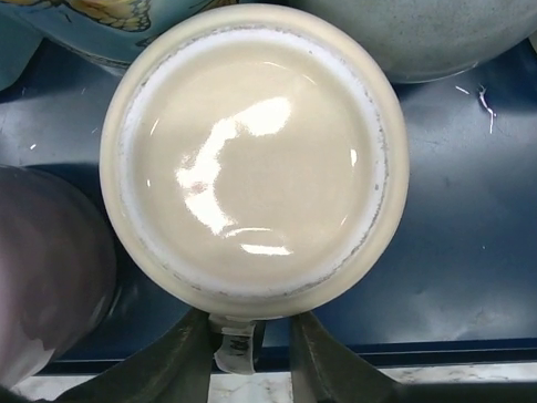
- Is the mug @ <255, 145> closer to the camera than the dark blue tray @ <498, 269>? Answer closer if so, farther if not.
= closer
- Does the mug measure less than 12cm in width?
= Yes
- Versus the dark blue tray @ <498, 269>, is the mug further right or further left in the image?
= left
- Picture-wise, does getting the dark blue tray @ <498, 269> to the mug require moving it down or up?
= up
